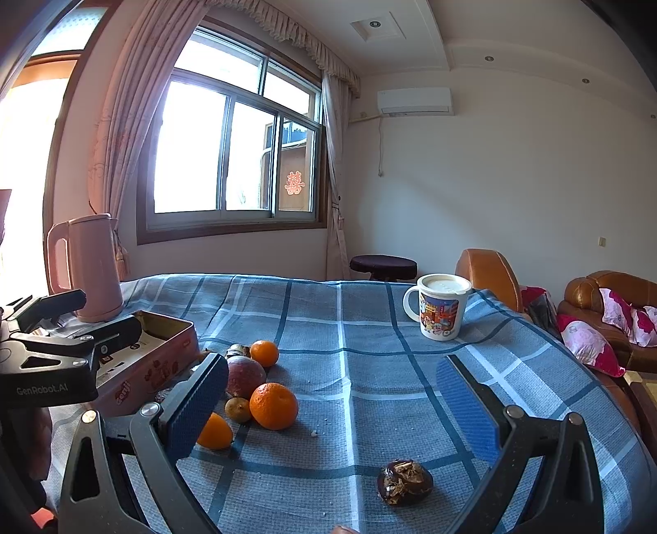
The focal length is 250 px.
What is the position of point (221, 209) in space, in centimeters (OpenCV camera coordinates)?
(-71.8, -48.0, 148.2)

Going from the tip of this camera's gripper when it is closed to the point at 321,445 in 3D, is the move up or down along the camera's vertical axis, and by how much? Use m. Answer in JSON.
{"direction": "down", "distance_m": 0.110}

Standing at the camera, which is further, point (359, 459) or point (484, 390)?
point (359, 459)

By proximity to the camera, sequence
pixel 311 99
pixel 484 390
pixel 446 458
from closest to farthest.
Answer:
pixel 484 390 → pixel 446 458 → pixel 311 99

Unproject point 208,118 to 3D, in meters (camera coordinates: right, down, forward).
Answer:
(-0.800, -1.070, 1.237)

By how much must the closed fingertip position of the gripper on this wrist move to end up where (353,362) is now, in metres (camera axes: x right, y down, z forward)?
(0.028, 0.070, 0.194)

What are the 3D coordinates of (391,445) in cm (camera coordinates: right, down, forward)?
(5.5, 15.0, 19.3)

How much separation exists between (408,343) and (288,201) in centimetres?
199.1

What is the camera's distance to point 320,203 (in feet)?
7.828

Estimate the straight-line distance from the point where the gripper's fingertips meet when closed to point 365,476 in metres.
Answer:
0.122

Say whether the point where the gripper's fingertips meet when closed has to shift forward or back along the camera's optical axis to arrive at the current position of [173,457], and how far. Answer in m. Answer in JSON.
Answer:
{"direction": "back", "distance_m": 0.077}

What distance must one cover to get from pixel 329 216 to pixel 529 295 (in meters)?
1.939

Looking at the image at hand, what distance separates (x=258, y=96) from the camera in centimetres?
145.1

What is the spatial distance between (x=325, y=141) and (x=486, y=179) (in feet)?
5.275

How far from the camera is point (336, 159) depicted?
223.5 cm

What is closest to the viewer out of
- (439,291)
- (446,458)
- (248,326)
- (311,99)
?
(446,458)

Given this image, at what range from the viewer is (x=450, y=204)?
213.5cm

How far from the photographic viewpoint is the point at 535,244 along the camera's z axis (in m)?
1.771

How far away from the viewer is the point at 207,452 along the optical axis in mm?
164

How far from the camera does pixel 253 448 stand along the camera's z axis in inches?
7.11

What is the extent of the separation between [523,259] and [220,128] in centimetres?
273.3

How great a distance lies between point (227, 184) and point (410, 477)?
68.93 inches

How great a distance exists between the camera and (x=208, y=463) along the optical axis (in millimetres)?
153

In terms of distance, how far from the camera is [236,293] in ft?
1.612

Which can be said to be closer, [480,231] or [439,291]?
[439,291]

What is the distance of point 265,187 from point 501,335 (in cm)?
191.8

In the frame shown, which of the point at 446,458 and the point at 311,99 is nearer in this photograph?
the point at 446,458
